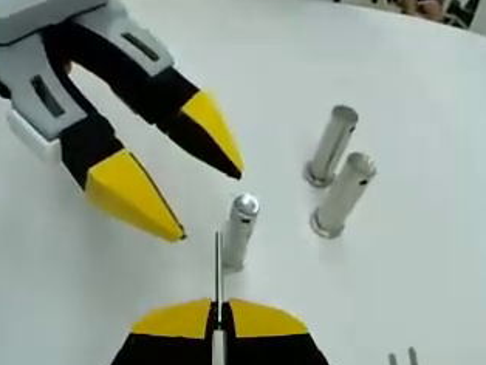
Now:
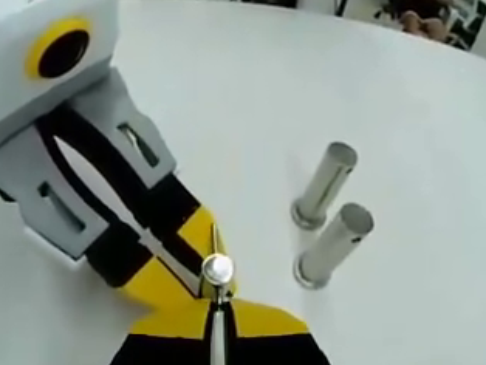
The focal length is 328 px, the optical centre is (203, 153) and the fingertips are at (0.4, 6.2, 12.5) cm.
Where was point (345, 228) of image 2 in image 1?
[353, 172]
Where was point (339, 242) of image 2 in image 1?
[349, 187]
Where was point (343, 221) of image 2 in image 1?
[350, 167]
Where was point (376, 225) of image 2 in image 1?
[380, 171]
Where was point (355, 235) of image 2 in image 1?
[362, 178]
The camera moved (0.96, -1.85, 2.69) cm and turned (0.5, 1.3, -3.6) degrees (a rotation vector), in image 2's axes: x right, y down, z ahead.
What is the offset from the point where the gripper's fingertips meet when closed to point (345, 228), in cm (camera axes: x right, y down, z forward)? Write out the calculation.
In image 1: (353, 172)
Lens distortion: too large to triangulate
Depth by eye: about 14.3 cm
Right of the camera: about 6.8 cm
Down from the camera: about 3.5 cm
Offset = (right, down, depth) - fingertips = (6.8, 3.5, 14.3) - (0.4, 6.2, 12.5) = (6.4, -2.7, 1.8) cm
Between the fingers? no
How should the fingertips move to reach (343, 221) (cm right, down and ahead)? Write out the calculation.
In image 1: (350, 167)
Lens distortion: too large to triangulate
Depth by eye: about 14.5 cm
Right of the camera: about 6.7 cm
Down from the camera: about 3.3 cm
Offset = (right, down, depth) - fingertips = (6.7, 3.3, 14.5) - (0.4, 6.2, 12.5) = (6.3, -2.9, 2.0) cm
Between the fingers? no
